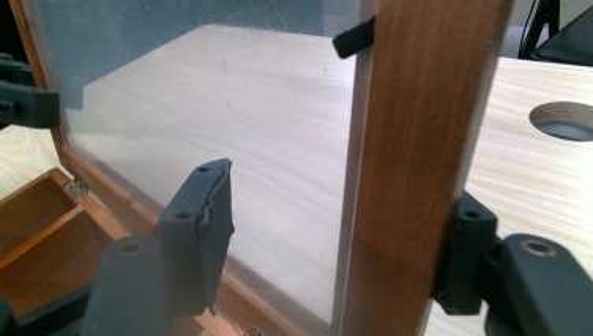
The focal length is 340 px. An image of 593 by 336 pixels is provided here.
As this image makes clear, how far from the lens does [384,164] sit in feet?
0.20

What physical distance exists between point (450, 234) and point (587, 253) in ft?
0.56

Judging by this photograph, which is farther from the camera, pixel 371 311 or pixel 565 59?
pixel 565 59

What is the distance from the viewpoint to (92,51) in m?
0.17

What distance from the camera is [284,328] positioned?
0.334 ft

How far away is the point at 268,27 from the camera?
0.07m

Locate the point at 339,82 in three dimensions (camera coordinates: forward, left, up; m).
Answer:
(0.067, -0.008, 0.017)

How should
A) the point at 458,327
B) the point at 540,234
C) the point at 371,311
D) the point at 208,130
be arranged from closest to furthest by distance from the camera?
the point at 371,311
the point at 208,130
the point at 458,327
the point at 540,234

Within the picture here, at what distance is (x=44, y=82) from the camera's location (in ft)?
0.71

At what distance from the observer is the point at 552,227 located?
0.642 feet

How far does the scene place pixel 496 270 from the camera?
0.07m

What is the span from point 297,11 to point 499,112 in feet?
0.87

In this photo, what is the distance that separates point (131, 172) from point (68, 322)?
0.413 feet

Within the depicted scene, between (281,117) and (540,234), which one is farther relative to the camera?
(540,234)

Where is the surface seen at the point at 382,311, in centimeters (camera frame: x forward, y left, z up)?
(7.5, -1.9, -3.1)

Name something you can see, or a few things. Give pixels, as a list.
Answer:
- glass (188, 56)

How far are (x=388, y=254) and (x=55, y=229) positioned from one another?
0.20m

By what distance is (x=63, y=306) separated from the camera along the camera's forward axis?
0.06 meters
